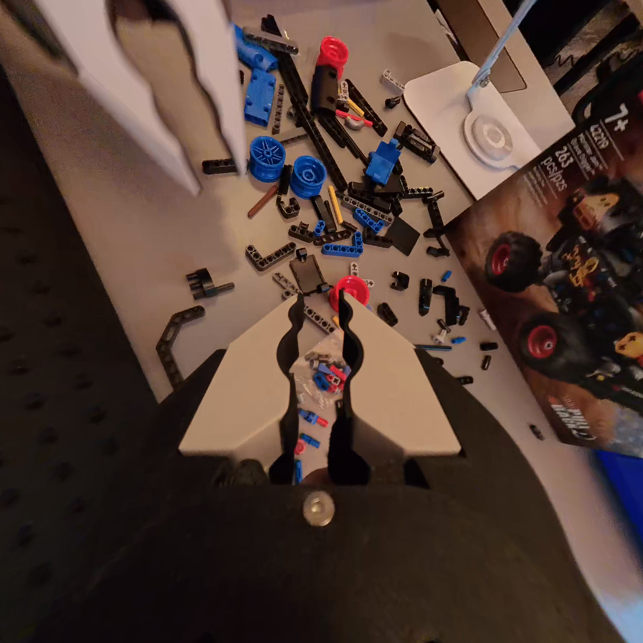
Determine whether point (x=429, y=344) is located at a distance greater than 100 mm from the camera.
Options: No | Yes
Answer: Yes
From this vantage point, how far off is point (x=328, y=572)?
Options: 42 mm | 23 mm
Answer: 42 mm
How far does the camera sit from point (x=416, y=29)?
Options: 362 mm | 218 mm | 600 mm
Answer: 362 mm
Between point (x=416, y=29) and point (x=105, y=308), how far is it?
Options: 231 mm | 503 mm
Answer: 503 mm
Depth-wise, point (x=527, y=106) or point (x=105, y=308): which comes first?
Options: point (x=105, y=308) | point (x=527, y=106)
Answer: point (x=105, y=308)
